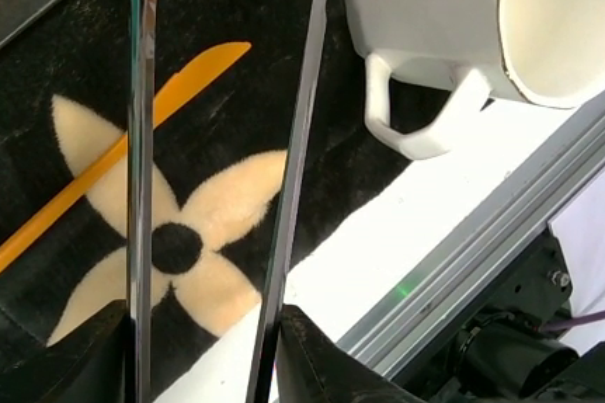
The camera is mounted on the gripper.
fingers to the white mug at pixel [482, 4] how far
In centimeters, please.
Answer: 14.4cm
